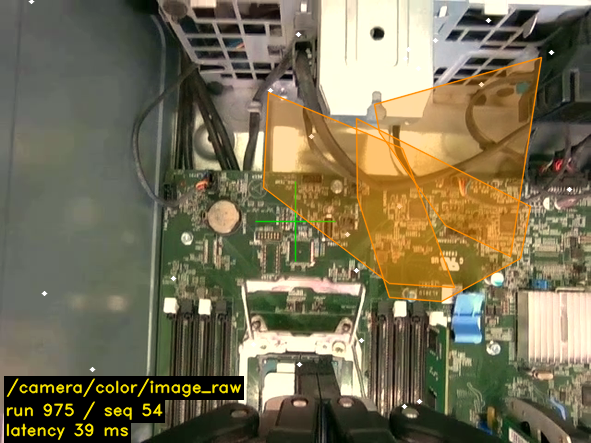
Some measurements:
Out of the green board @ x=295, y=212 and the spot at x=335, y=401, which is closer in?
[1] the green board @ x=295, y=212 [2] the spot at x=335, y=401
2
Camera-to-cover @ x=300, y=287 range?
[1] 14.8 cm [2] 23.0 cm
2
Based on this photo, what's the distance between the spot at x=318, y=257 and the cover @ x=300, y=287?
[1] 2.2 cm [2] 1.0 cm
1
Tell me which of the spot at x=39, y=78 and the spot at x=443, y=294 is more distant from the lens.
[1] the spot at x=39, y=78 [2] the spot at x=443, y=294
2
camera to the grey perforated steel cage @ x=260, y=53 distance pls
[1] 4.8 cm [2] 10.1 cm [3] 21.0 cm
3
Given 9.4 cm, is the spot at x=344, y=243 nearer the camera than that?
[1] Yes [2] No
2
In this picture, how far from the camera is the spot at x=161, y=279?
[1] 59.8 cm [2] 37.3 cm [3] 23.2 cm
3
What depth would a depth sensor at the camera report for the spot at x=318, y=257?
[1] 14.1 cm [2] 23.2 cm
2
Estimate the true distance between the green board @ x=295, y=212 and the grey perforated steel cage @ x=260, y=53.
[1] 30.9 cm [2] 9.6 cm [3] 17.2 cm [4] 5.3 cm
2
